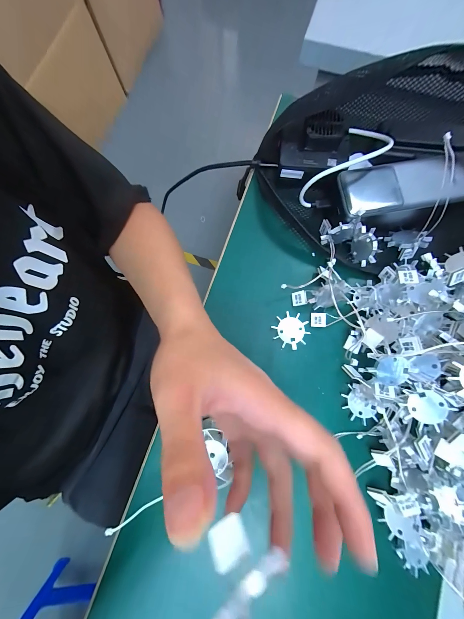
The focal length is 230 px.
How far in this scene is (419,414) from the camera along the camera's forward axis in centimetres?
20.3

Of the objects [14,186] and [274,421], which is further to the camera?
[14,186]

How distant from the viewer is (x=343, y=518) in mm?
112

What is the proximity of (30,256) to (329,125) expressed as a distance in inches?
12.80

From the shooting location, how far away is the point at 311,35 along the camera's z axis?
0.312 metres

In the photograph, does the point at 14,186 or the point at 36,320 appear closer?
the point at 14,186

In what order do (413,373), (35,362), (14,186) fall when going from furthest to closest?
1. (35,362)
2. (413,373)
3. (14,186)

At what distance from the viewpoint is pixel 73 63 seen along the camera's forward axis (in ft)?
3.232

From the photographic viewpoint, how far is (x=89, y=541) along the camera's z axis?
883 millimetres

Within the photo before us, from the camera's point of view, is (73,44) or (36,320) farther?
(73,44)

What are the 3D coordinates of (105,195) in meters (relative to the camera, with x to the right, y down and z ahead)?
(-0.136, -0.123, 0.244)

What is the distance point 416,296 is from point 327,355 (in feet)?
0.349

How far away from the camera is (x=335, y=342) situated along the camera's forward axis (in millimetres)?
249

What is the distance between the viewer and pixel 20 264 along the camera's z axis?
18.3 centimetres

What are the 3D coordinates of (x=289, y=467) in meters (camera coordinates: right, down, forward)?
(0.040, 0.109, 0.157)

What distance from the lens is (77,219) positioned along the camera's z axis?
0.750ft

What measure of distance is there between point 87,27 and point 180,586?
1.535 meters

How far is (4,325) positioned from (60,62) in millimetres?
1473

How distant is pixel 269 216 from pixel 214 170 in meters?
0.103

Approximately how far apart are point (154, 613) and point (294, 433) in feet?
0.804

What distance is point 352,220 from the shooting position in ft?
0.763

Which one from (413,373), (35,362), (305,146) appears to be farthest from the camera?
(305,146)

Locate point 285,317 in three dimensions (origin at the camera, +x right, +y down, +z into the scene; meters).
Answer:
(0.060, 0.009, 0.254)
